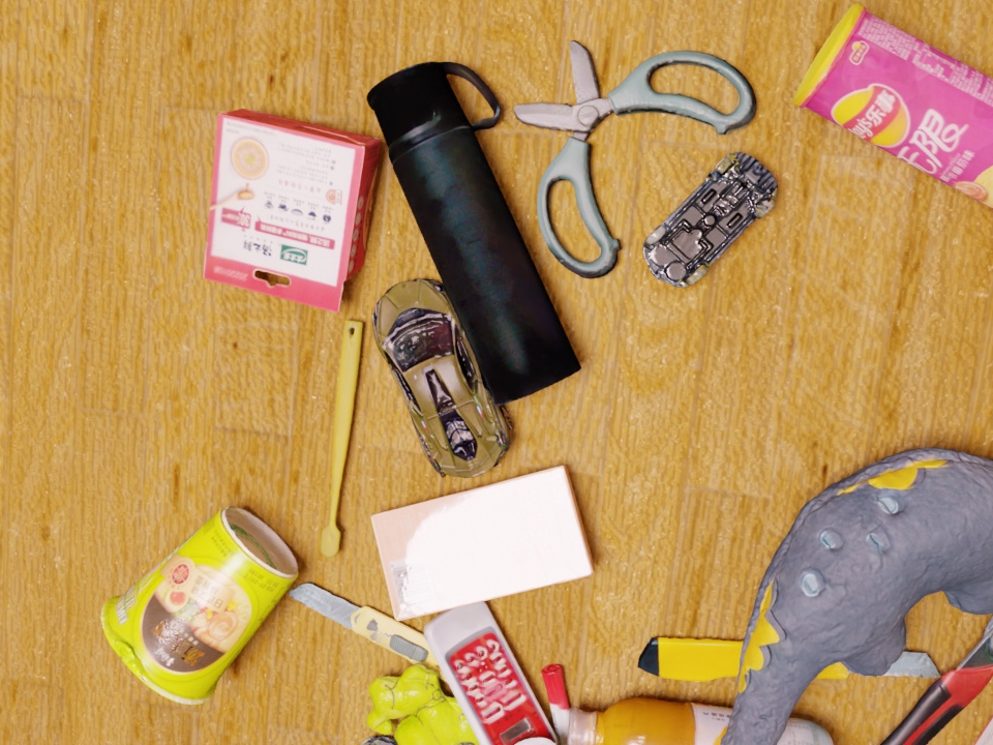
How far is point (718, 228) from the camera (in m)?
0.657
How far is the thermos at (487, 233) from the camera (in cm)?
68.5
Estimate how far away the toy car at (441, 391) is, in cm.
71.7
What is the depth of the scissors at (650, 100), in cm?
68.4
